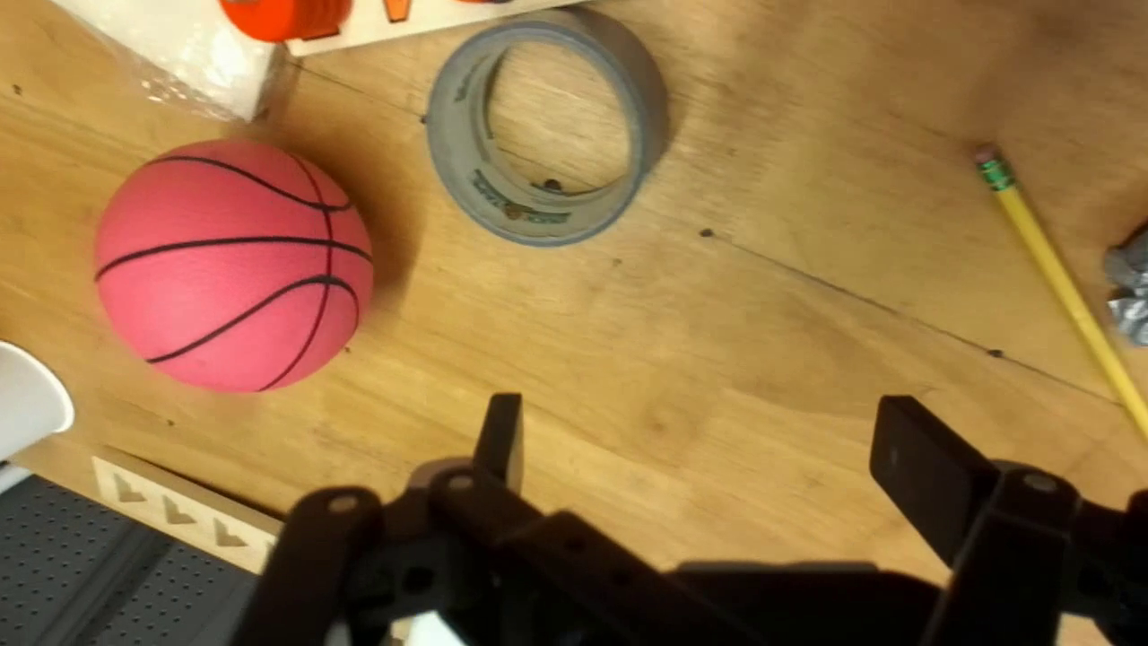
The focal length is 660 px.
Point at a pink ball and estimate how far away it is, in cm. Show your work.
Position in the image: (235, 266)
Edge pixels: (234, 140), (234, 392)
Apparent size = 392 - 140 = 252 px
Real size ≈ 11.5 cm
Depth = focal length × real size / apparent size = 660 × 11.5 / 252 = 30.1 cm
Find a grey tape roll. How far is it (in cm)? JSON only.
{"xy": [547, 130], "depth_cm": 30.7}
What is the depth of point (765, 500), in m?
0.385
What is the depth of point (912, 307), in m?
0.304
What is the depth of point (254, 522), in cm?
51.1
